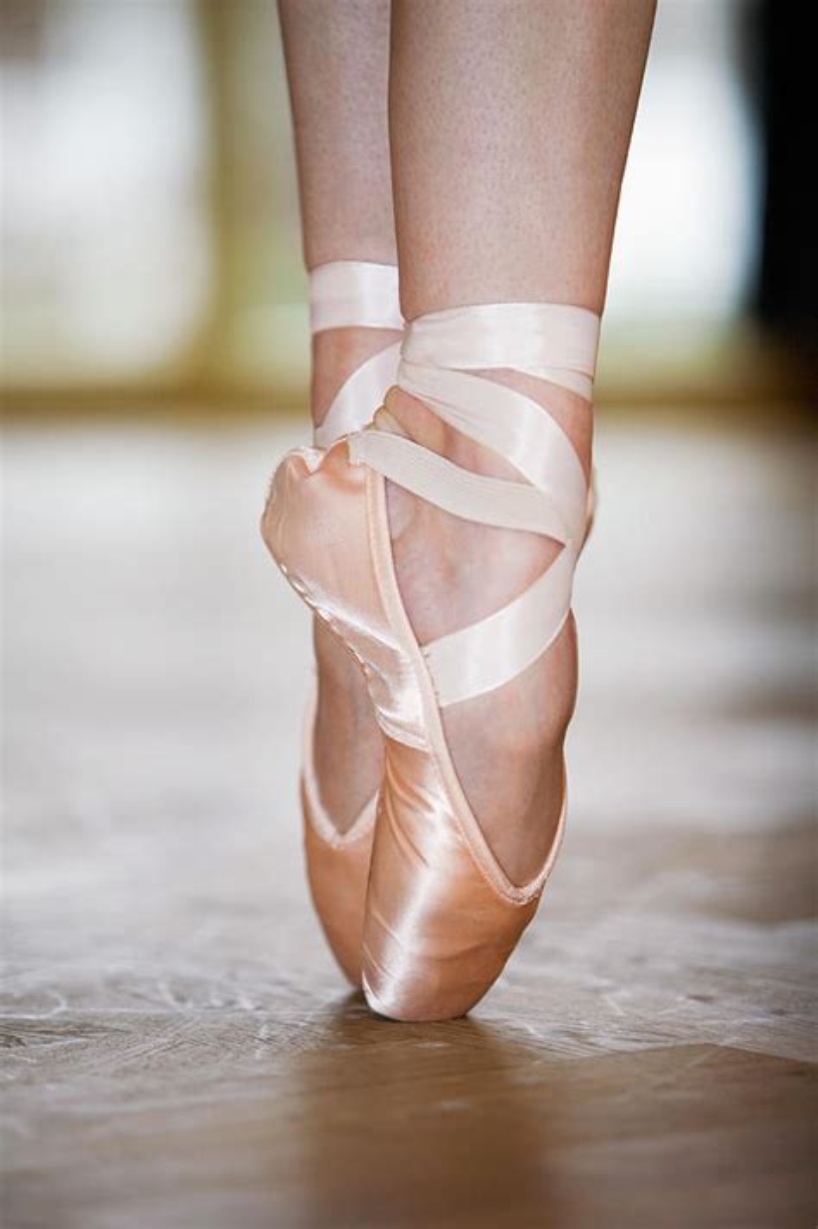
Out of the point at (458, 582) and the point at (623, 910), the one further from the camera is the point at (623, 910).
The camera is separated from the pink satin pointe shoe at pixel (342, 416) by 41.4 inches.
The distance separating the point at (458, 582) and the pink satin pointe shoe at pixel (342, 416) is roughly 5.7 inches.
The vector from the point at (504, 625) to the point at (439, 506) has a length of 1.8 inches.
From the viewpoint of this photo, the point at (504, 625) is 36.5 inches away.
